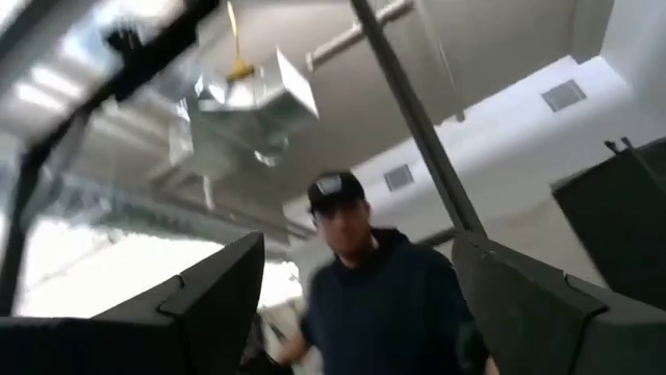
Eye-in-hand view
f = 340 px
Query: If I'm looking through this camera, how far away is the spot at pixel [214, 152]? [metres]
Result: 2.295 m
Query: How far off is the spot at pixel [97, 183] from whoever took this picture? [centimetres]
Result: 267.9 cm
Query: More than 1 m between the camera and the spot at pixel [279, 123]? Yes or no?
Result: yes
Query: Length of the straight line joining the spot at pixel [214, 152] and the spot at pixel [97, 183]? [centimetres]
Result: 117.2 cm
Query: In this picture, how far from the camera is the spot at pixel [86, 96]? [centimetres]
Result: 76.1 cm
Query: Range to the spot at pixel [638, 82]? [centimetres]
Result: 174.6 cm
